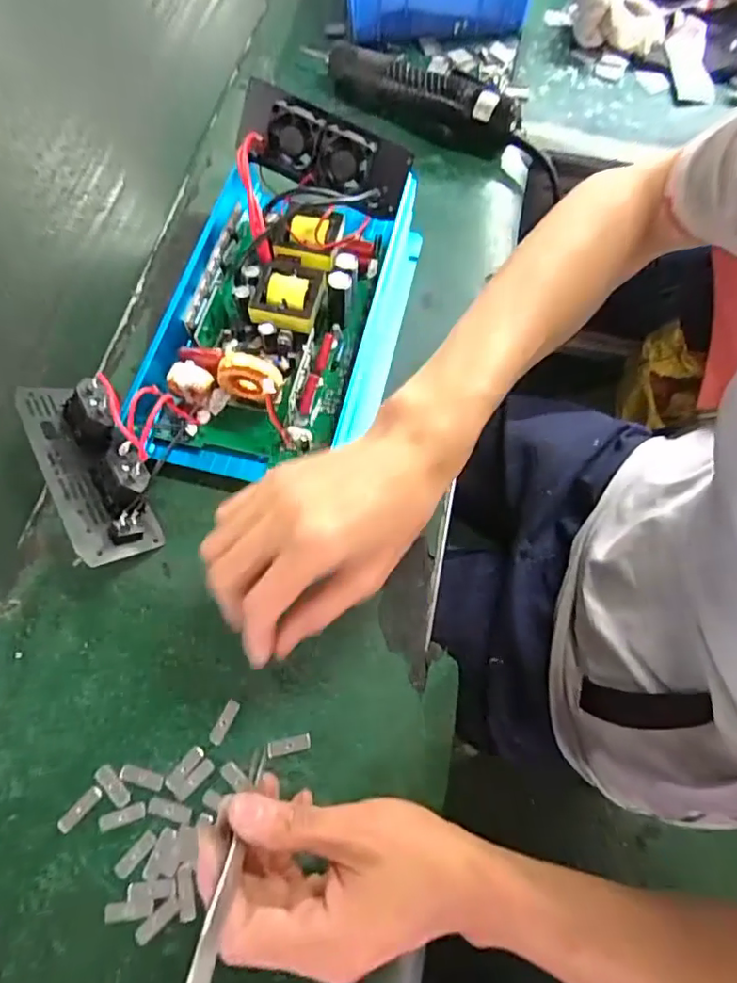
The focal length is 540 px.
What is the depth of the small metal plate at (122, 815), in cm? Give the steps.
Endpoints: (98, 826), (145, 808)
Physical span ≈ 2.9 cm
Apparent span = √((145 − 98)² + (826 − 808)²) = 50 px
Distance = focal length × physical span / apparent span = 540 × 2.9 / 50 = 31.3 cm
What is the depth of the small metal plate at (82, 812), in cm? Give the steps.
Endpoints: (100, 788), (59, 831)
Physical span ≈ 3.4 cm
Apparent span = √((100 − 59)² + (831 − 788)²) = 59 px
Distance = focal length × physical span / apparent span = 540 × 3.4 / 59 = 31.1 cm
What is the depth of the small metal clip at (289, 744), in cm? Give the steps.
Endpoints: (266, 751), (310, 740)
Physical span ≈ 2.7 cm
Apparent span = √((310 − 266)² + (751 − 740)²) = 45 px
Distance = focal length × physical span / apparent span = 540 × 2.7 / 45 = 32.4 cm
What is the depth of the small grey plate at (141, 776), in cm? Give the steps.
Endpoints: (120, 771), (163, 784)
Physical span ≈ 2.7 cm
Apparent span = √((163 − 120)² + (784 − 771)²) = 45 px
Distance = focal length × physical span / apparent span = 540 × 2.7 / 45 = 32.4 cm
